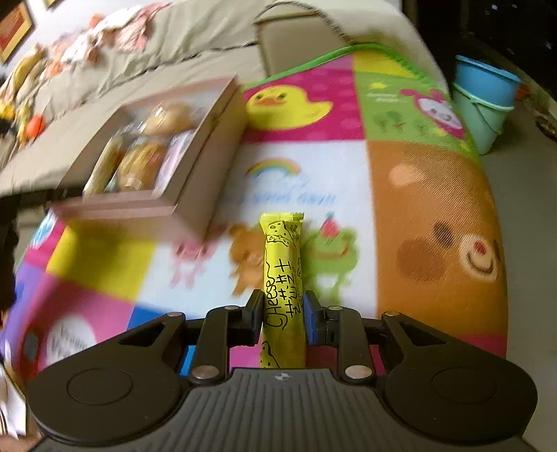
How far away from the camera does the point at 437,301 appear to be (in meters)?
0.152

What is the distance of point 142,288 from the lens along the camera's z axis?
200mm

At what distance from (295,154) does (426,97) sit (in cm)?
23.3

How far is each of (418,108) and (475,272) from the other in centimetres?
23.0

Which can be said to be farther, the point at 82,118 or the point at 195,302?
the point at 82,118

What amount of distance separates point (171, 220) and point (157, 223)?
1.5 centimetres

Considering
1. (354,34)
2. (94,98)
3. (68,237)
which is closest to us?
(68,237)

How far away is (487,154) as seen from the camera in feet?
2.898

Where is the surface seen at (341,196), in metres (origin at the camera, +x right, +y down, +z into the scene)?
(0.051, -0.034, 0.218)

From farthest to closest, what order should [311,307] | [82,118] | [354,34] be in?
[82,118] → [354,34] → [311,307]

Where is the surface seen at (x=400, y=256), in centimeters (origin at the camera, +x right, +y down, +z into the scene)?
(8.6, 1.5, 17.6)

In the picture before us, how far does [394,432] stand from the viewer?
0.036 metres

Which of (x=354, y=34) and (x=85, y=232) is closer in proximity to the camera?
(x=85, y=232)

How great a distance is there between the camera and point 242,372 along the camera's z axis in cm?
5.7

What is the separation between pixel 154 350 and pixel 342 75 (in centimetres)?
42.3

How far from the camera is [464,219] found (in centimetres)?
18.3

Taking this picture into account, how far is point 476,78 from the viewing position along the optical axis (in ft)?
2.041

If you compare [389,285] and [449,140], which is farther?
[449,140]

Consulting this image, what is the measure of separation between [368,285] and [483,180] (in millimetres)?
195

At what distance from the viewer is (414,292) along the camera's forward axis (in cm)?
16.0

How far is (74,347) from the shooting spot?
16.9 cm

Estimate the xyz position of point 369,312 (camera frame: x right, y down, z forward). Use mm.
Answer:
(57, 50, 160)

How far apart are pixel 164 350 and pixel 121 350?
13 mm
